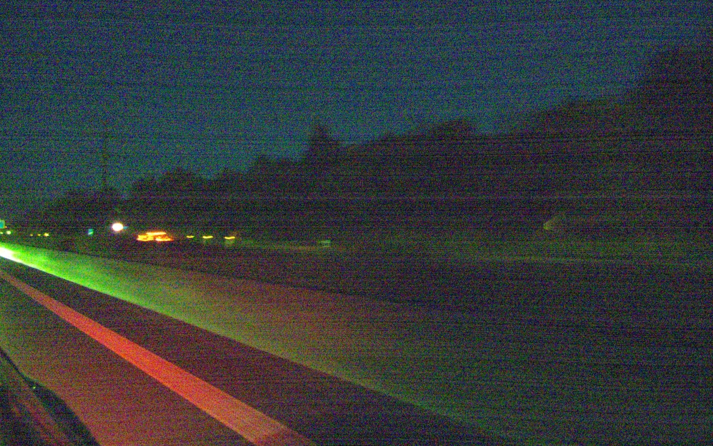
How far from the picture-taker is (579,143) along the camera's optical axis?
76.5 feet

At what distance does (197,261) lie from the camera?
23.8 feet

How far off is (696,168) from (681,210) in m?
5.98

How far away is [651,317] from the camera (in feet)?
8.02

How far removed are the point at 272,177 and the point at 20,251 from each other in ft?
119

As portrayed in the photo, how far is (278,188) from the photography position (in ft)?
167

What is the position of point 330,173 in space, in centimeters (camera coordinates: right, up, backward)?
(-234, 528, -4202)

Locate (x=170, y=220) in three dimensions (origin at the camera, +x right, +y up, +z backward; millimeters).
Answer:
(-30881, 199, -63291)

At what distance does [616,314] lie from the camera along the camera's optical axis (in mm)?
2572

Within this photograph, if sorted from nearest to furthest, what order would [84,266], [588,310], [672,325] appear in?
1. [672,325]
2. [588,310]
3. [84,266]

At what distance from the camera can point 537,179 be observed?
976 inches

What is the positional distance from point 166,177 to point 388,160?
51.3 meters

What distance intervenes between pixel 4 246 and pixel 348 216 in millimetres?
24229

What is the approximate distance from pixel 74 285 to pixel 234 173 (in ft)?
216

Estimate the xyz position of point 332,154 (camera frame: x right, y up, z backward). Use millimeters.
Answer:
(-2248, 8049, -45399)

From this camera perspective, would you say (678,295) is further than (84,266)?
No

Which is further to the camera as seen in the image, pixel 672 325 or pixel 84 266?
pixel 84 266

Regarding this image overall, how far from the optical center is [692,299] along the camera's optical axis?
2.34 m

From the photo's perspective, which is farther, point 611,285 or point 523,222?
point 523,222

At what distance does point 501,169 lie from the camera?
26.9 meters

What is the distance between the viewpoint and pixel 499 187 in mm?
28856

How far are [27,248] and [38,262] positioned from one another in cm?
292

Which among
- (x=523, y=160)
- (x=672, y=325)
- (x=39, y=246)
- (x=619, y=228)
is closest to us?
(x=672, y=325)
